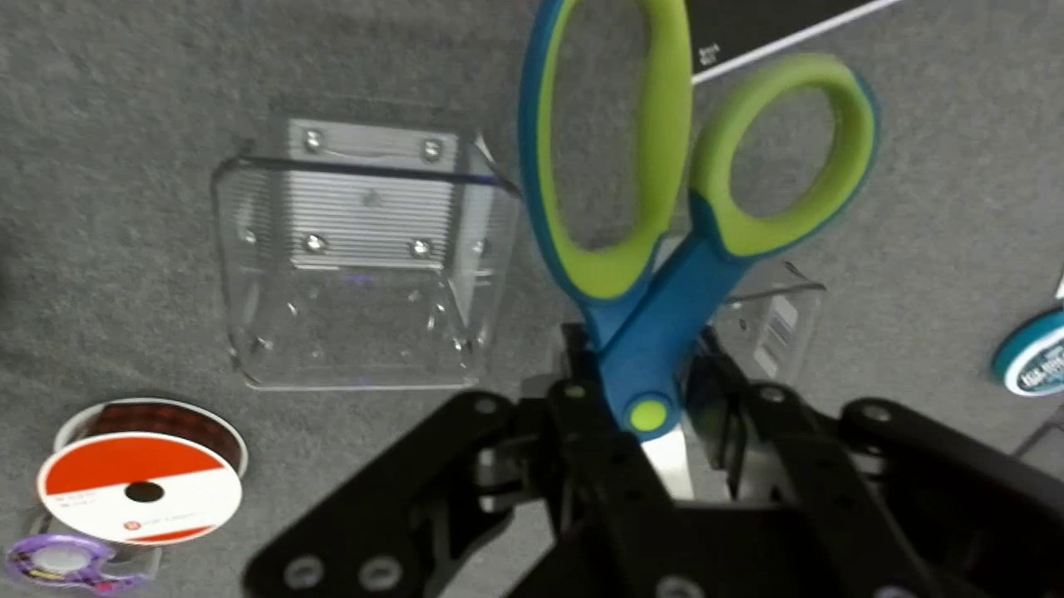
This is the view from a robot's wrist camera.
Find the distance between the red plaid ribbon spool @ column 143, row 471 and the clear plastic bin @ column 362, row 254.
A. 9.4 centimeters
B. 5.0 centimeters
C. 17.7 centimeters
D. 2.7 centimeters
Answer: C.
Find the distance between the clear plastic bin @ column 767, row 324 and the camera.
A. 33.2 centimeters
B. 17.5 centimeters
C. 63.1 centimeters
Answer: A.
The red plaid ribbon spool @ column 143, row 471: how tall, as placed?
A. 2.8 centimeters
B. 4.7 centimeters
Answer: A.
